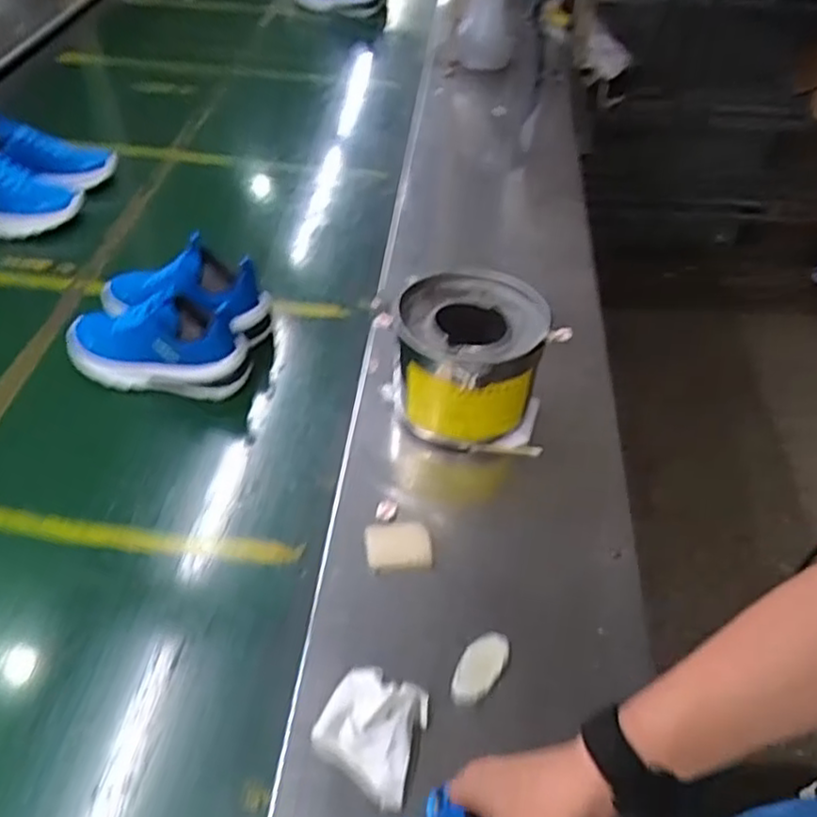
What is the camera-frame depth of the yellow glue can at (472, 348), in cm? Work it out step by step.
Edge pixels: (472, 271), (472, 443)
Actual span across the view: about 16.9 cm
Apparent span = 443 - 271 = 172 px
Focal length: about 710 px
Depth = focal length * actual span / apparent span = 710 * 16.9 / 172 = 69.8 cm
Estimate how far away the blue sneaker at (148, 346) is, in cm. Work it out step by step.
Edge pixels: (65, 333), (251, 354)
Actual span across the view: about 19.9 cm
Apparent span = sqrt((251 - 65)^2 + (354 - 333)^2) = 187 px
Depth = focal length * actual span / apparent span = 710 * 19.9 / 187 = 75.6 cm
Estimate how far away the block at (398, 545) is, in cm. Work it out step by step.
Edge pixels: (364, 544), (432, 544)
Actual span across the view: about 5.9 cm
Apparent span = 432 - 364 = 68 px
Depth = focal length * actual span / apparent span = 710 * 5.9 / 68 = 61.6 cm
